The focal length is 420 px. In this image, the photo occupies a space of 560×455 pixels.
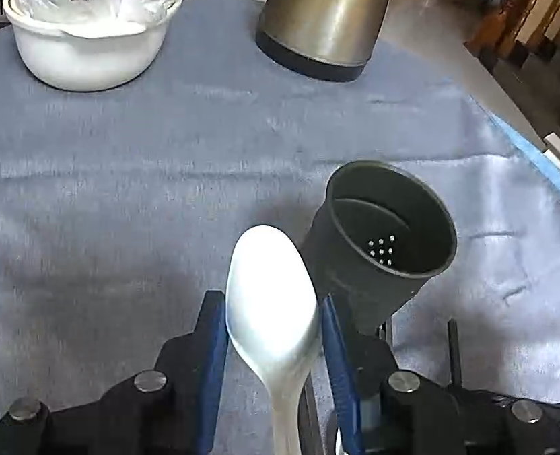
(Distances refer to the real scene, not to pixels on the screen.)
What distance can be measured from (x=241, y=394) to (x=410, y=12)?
140.24 inches

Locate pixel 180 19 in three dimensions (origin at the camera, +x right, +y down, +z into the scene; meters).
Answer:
(-0.131, -0.274, 0.488)

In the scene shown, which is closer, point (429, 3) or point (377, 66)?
point (377, 66)

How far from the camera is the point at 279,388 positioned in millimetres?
122

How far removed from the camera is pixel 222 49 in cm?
46.5

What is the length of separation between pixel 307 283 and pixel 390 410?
0.060m

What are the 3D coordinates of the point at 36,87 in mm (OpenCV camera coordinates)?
(-234, -131, 330)

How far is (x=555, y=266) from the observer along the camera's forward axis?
0.397 metres

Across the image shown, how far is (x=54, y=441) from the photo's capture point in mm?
65

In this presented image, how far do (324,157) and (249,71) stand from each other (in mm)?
148

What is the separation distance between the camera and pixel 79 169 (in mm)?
291

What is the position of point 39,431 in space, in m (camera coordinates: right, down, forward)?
(-0.046, 0.041, 0.064)

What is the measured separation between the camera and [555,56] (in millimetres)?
2578

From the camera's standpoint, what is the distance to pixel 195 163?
33.3 cm

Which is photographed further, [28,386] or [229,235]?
[229,235]

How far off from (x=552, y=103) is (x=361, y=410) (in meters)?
2.945

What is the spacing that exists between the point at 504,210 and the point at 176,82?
1.279ft

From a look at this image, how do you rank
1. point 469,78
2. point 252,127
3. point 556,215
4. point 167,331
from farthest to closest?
point 469,78 → point 556,215 → point 252,127 → point 167,331

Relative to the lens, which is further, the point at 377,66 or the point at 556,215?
the point at 377,66

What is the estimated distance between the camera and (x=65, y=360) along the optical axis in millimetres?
206

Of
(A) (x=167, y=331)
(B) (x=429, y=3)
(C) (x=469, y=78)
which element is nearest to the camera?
(A) (x=167, y=331)

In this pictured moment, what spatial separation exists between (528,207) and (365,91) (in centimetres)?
25.7

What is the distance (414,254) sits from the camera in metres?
0.241
